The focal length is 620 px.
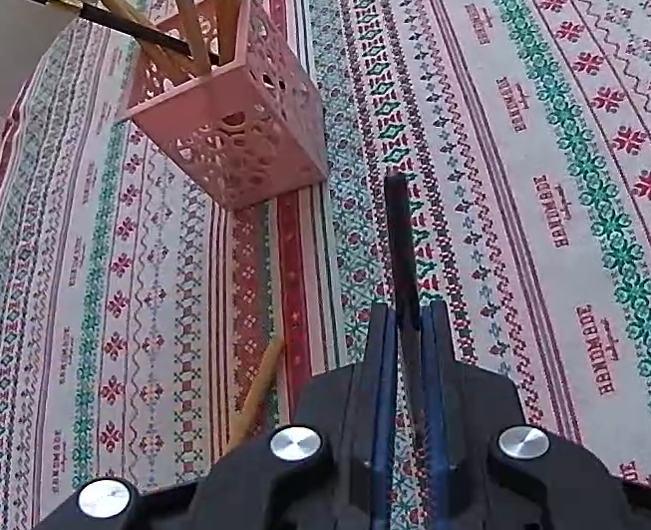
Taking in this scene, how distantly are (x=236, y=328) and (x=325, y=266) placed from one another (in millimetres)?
60

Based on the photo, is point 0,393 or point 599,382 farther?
point 0,393

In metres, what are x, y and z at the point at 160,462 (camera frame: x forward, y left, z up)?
(0.316, 0.091, -0.109)

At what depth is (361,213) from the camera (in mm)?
328

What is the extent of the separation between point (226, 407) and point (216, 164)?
13.1 centimetres

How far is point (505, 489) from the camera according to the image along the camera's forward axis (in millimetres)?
76

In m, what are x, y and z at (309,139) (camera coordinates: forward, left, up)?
(0.340, 0.009, 0.070)

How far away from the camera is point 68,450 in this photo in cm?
34.8

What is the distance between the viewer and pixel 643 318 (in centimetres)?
23.7

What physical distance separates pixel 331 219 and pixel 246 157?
0.057 m

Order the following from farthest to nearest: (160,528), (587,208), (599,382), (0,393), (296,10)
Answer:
(296,10), (0,393), (587,208), (599,382), (160,528)

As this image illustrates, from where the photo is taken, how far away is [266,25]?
318mm

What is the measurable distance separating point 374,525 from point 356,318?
22.9cm

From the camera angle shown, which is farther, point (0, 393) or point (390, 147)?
point (0, 393)

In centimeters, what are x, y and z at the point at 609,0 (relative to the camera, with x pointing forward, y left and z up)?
(31.4, -16.9, 15.6)

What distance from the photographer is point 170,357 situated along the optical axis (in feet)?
1.127

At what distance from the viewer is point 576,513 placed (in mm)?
65

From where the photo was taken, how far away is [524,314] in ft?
0.863

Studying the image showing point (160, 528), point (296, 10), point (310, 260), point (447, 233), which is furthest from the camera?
point (296, 10)

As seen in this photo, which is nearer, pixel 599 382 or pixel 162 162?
pixel 599 382

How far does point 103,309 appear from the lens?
1.264 feet

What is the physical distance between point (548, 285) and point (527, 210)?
0.042 metres
